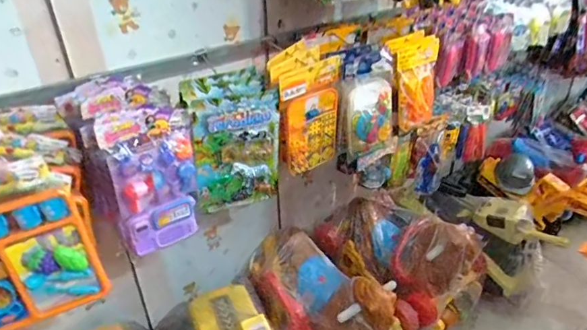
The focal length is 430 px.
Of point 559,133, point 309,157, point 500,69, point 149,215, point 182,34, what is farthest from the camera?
point 559,133

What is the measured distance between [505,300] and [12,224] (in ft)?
5.859

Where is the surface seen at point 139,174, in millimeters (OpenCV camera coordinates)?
(-363, 23, 1019)

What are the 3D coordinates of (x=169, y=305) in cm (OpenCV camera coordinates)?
(-49.6, 56.2, 172.0)

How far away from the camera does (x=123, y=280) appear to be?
5.088 feet

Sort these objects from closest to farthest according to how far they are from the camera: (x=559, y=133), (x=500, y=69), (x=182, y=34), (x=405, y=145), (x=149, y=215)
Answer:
1. (x=149, y=215)
2. (x=182, y=34)
3. (x=405, y=145)
4. (x=500, y=69)
5. (x=559, y=133)

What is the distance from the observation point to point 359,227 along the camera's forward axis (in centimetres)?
187.9

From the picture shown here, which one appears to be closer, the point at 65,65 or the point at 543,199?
the point at 65,65

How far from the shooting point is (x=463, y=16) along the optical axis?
1497 millimetres

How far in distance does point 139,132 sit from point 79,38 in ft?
1.073

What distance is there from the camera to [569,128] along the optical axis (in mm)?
2432

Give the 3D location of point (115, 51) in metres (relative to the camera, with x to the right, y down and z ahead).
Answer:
(-0.483, -0.308, 1.172)

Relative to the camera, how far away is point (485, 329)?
5.951ft

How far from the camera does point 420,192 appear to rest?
185.6 cm

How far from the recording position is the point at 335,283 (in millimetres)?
1714

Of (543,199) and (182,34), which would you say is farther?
(543,199)

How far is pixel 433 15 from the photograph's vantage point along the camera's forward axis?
1436 mm

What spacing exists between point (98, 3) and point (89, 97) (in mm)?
263

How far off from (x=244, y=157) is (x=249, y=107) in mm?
160

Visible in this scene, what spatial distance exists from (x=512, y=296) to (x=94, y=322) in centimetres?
164.3

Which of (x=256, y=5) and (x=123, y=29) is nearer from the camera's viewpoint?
(x=123, y=29)

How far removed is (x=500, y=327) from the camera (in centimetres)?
182.5

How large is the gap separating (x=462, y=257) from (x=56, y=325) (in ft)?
4.724
